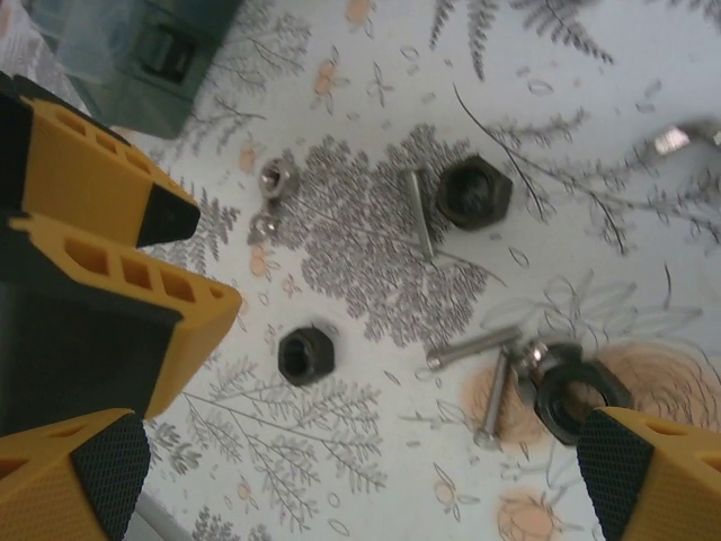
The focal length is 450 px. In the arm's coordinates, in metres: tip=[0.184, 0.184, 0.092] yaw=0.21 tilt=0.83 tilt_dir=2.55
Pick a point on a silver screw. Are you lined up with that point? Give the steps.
Silver screw: pixel (439, 360)
Going straight down, the gripper lands at: (496, 386)
Gap right in the picture: about -0.020 m
Gap up in the picture: about 0.007 m
Picture right, in the arm's axes = (cos(yaw), sin(yaw)) = (cos(0.21), sin(0.21)) = (0.978, 0.208)
Picture up, in the arm's axes = (-sin(yaw), cos(yaw)) = (-0.208, 0.978)
Move = gap right * picture right + gap up * picture up = -0.020 * (0.978, 0.208) + 0.007 * (-0.208, 0.978) = (-0.021, 0.003) m
Goal = tip + move = (0.184, 0.184) + (-0.021, 0.003) = (0.163, 0.187) m
Distance to move = sqrt((-0.021)^2 + 0.003^2) = 0.021 m
Lined up (within 0.02 m)? 0.021 >= 0.02, so no
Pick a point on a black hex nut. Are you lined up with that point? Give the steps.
Black hex nut: pixel (306, 357)
Going straight down, the gripper lands at: (496, 386)
Gap right in the picture: about -0.090 m
Gap up in the picture: about 0.005 m
Picture right, in the arm's axes = (cos(yaw), sin(yaw)) = (cos(0.21), sin(0.21)) = (0.978, 0.208)
Picture up, in the arm's axes = (-sin(yaw), cos(yaw)) = (-0.208, 0.978)
Move = gap right * picture right + gap up * picture up = -0.090 * (0.978, 0.208) + 0.005 * (-0.208, 0.978) = (-0.089, -0.014) m
Goal = tip + move = (0.184, 0.184) + (-0.089, -0.014) = (0.095, 0.170) m
Distance to move = sqrt((-0.089)^2 + (-0.014)^2) = 0.090 m
Lined up (within 0.02 m)? 0.090 >= 0.02, so no
